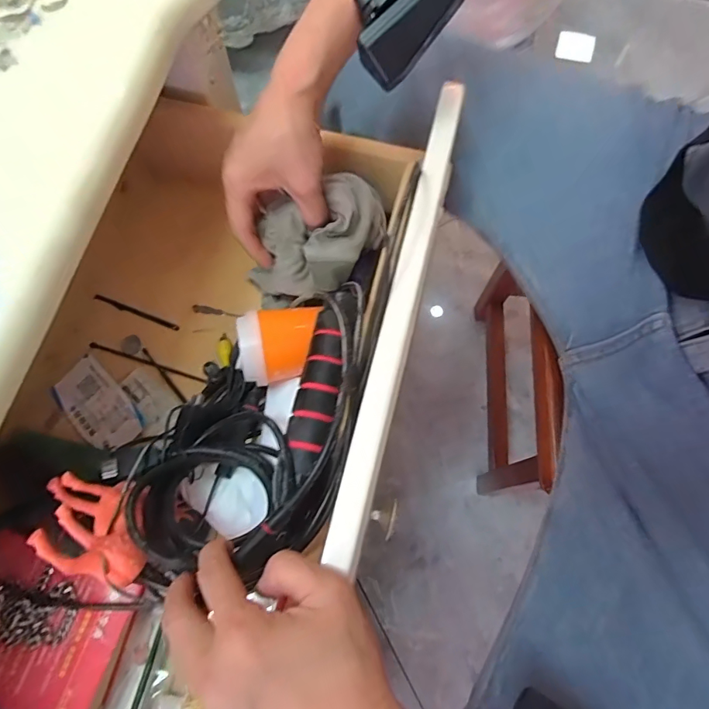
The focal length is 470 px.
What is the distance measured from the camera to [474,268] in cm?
79.5

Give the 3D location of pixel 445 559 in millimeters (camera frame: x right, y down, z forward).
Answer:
(130, 293, 662)

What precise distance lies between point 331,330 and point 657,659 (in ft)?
0.824

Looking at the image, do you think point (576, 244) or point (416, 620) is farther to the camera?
point (416, 620)

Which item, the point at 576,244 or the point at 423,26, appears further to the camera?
the point at 576,244

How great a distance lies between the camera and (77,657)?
297mm

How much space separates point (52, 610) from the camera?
0.988 feet

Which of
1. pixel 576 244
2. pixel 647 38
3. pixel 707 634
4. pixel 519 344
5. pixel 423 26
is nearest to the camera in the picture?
pixel 707 634

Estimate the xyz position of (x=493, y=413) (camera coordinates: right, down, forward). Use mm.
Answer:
(197, 84, 663)

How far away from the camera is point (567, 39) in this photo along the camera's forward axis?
1031 mm

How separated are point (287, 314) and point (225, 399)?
0.309ft

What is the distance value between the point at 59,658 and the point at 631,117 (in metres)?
0.552

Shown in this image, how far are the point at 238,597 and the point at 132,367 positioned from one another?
0.893 ft

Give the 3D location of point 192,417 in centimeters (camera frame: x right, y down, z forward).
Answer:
(-11.9, 4.6, 34.1)

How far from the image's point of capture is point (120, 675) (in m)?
0.324

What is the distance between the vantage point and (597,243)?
344 mm

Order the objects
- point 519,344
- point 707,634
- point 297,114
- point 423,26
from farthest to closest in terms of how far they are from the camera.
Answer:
1. point 519,344
2. point 297,114
3. point 423,26
4. point 707,634

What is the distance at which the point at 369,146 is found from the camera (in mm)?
403

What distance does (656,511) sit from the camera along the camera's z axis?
26.3 centimetres

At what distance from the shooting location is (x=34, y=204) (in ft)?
0.993

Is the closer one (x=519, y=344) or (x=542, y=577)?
(x=542, y=577)

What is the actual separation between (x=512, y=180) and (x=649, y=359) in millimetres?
180

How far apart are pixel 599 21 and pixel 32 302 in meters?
1.219
